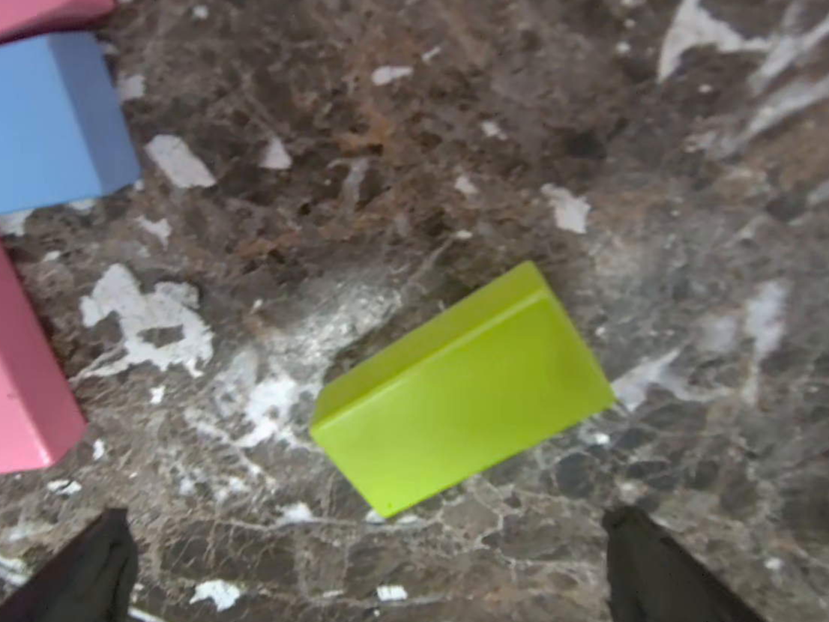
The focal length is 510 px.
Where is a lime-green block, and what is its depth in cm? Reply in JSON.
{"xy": [489, 378], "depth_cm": 10.3}
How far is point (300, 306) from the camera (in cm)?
12.1
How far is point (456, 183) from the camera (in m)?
0.11
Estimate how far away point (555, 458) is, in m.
0.13
